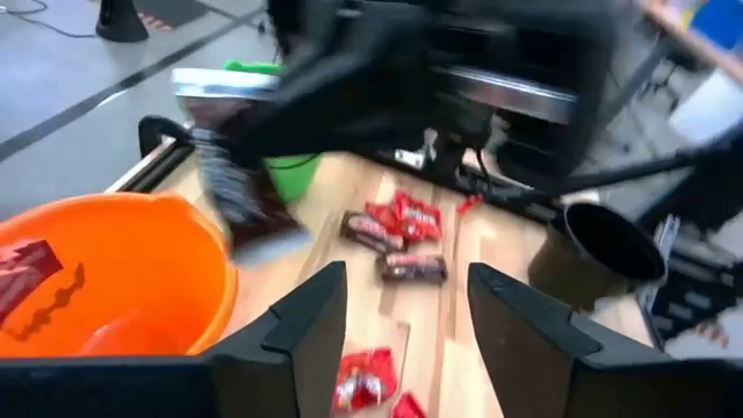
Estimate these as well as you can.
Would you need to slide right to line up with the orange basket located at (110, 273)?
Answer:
No
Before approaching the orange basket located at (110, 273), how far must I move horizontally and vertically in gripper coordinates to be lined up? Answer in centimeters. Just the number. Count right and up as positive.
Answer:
-24.1, -10.5
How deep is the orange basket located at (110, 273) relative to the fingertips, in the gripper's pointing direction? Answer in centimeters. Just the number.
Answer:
19.0
